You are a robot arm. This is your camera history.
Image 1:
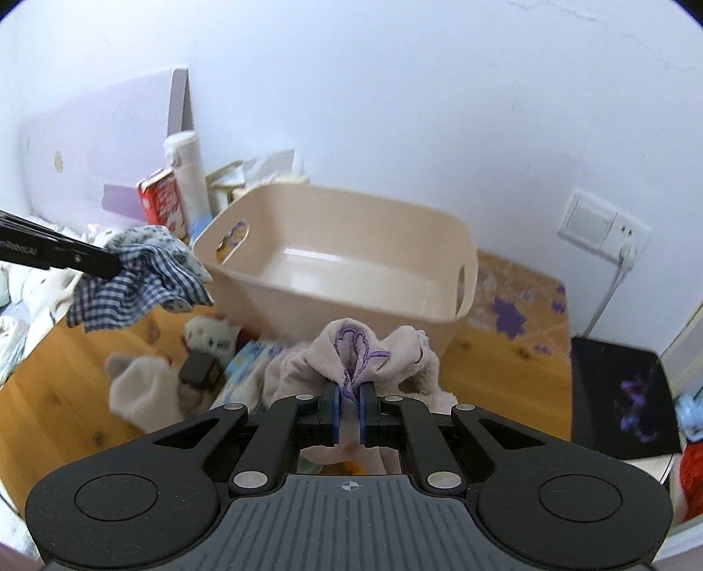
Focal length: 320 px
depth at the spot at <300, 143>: 55.6 cm
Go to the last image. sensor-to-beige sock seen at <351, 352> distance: 12.5 cm
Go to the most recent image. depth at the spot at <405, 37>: 37.6 cm
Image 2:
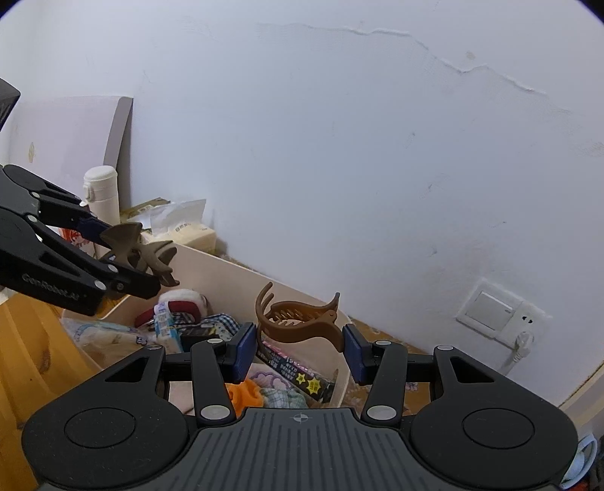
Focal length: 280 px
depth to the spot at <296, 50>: 34.9 cm
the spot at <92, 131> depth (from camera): 51.4 cm
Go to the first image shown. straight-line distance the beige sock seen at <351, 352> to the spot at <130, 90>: 85.2 cm
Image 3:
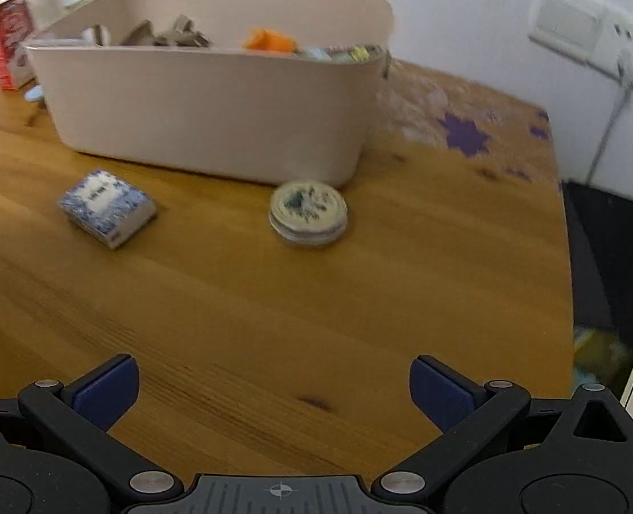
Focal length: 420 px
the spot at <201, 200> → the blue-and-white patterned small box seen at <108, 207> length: 6.9 cm
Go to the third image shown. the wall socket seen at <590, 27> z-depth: 37.6 cm
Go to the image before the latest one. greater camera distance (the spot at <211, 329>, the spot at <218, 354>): the spot at <211, 329>
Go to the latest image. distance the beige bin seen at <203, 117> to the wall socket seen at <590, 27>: 46.2 cm
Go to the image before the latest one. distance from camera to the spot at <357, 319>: 48.3 cm
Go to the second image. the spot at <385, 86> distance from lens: 32.6 cm
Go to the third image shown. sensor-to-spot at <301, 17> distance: 37.5 cm
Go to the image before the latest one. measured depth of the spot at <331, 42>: 32.5 cm
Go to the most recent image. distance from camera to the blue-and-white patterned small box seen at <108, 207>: 26.3 cm
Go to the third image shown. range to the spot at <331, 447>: 19.5 cm
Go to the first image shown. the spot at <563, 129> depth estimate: 35.3 cm
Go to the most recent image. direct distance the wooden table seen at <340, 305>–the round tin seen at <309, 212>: 6.4 cm
